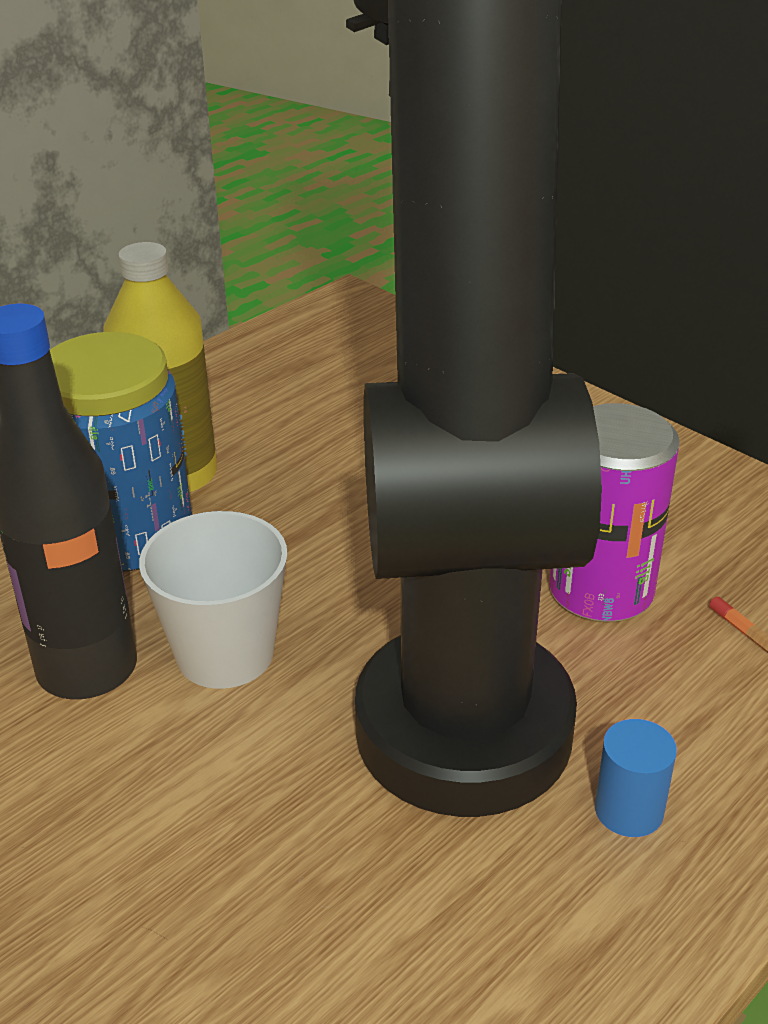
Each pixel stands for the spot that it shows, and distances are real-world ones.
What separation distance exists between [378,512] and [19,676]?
0.303m

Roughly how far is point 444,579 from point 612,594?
19.8 cm

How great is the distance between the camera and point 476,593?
1.919ft

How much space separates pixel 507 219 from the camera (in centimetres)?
50.7

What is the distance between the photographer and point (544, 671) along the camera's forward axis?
685 mm

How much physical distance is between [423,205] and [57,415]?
9.00 inches

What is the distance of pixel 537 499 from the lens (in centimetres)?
54.4

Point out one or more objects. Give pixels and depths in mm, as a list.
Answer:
- cup (215, 573): 750 mm
- can (625, 517): 712 mm

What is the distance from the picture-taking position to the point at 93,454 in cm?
65.6

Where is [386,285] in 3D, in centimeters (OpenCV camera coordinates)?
(0.5, -48.4, 266.5)

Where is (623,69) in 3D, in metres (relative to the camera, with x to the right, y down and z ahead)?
(0.229, -0.423, 1.193)

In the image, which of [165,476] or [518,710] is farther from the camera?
[165,476]

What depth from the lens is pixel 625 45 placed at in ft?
3.869

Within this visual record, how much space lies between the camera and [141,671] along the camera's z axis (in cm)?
73.7

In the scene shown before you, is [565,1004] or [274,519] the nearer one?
[565,1004]

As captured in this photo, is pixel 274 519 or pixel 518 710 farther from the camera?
pixel 274 519

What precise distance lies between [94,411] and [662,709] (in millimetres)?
370

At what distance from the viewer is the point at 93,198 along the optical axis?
1.153m
